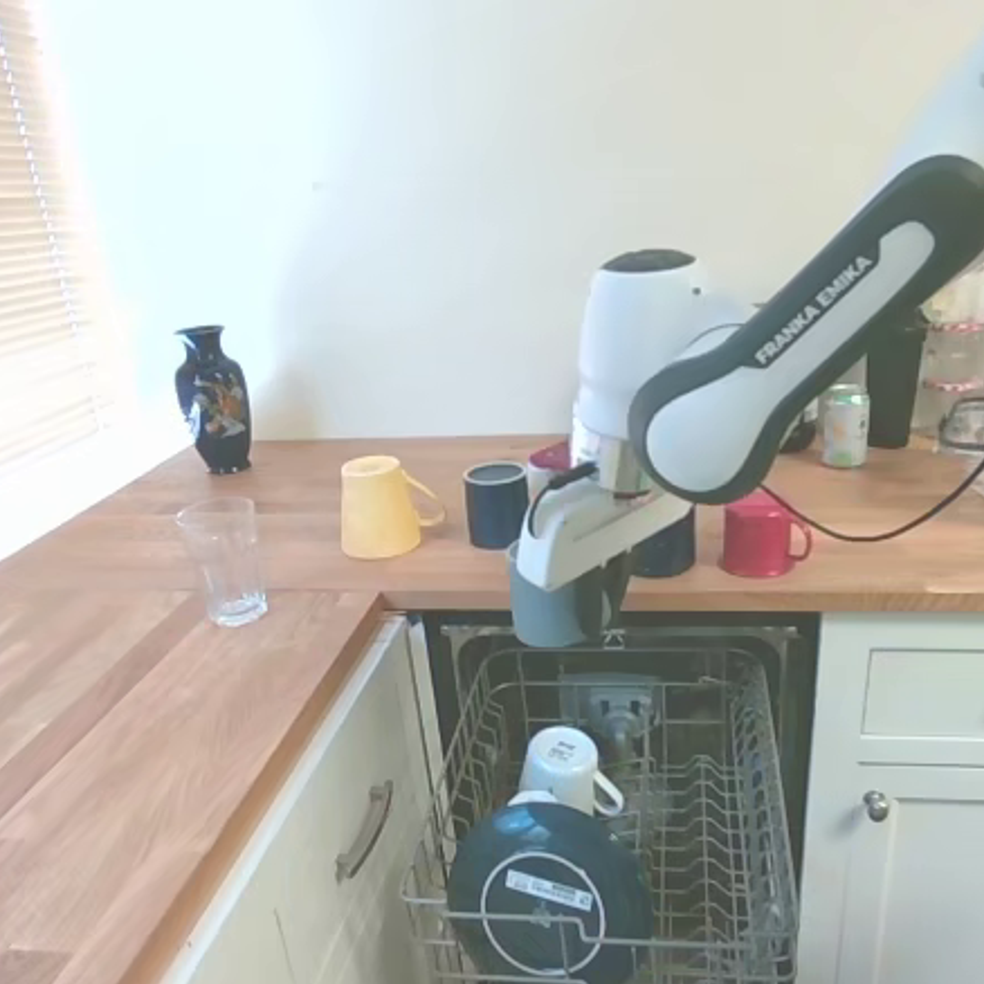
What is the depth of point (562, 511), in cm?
69.8
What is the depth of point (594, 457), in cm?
71.2
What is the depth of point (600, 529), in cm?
74.5
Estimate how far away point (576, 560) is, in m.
0.739
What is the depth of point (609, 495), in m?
0.731
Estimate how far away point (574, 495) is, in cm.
71.3
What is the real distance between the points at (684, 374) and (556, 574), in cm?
22.5
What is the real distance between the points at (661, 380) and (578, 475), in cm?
15.6
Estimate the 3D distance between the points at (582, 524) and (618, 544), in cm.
6.3
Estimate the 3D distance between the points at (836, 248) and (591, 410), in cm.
24.6
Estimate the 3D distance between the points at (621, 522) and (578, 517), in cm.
6.5
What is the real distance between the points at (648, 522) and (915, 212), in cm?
37.4
